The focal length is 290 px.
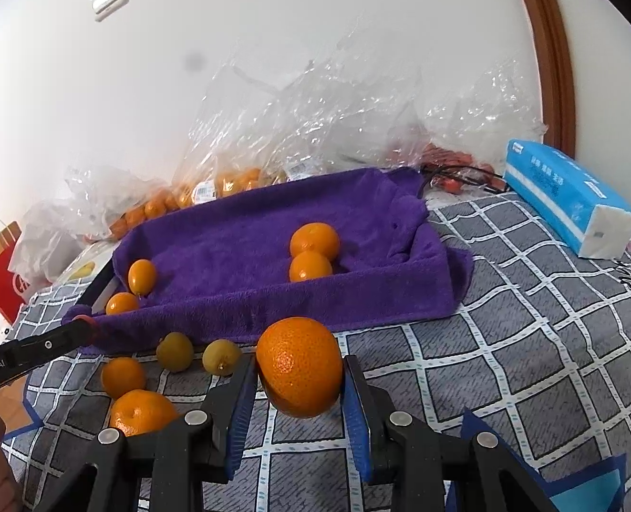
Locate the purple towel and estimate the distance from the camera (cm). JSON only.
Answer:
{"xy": [245, 249], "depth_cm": 29.2}

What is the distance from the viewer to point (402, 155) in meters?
0.352

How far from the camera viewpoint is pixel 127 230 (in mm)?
449

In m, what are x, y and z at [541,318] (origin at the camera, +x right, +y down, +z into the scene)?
(0.140, 0.033, 0.139)

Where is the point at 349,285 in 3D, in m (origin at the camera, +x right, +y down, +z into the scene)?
(0.020, 0.017, 0.174)

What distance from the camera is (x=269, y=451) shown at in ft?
0.391

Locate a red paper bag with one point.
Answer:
(3,268)

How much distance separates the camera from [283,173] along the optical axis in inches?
15.53

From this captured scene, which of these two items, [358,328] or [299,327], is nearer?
[299,327]

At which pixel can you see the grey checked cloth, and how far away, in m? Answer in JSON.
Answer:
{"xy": [531, 345], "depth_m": 0.130}

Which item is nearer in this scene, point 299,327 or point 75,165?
point 299,327

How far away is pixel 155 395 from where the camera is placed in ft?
0.436

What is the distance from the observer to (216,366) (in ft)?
0.533

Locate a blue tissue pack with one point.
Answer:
[570,195]

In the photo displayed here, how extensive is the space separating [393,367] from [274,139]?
37.4 centimetres

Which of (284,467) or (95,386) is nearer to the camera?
(284,467)

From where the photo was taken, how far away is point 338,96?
322 millimetres

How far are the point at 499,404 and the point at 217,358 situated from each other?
0.535 ft

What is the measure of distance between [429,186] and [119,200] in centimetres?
46.7

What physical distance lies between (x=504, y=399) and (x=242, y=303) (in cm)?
16.3

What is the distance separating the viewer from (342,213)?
12.56 inches
